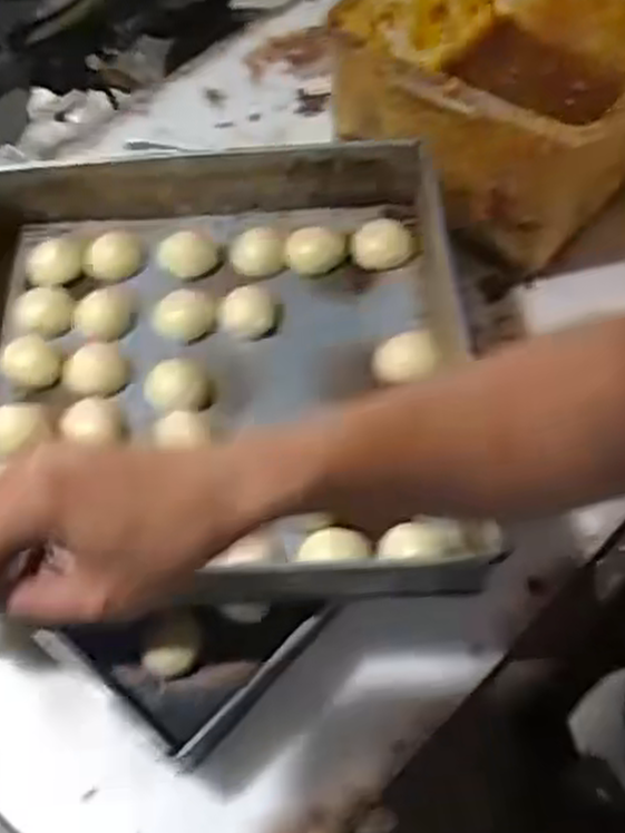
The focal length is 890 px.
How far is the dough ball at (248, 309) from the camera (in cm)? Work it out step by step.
Endpoints: (218, 312), (278, 312)
Real size ≈ 5.2 cm
Size in pixels = 278 - 218 = 60 px
Distance = focal length * real size / size in pixels = 890 * 5.2 / 60 = 77.1 cm
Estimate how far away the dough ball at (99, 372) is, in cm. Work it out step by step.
Endpoints: (62, 371), (129, 372)
Real size ≈ 5.7 cm
Size in pixels = sqrt((129 - 62)^2 + (372 - 371)^2) = 67 px
Distance = focal length * real size / size in pixels = 890 * 5.7 / 67 = 75.7 cm
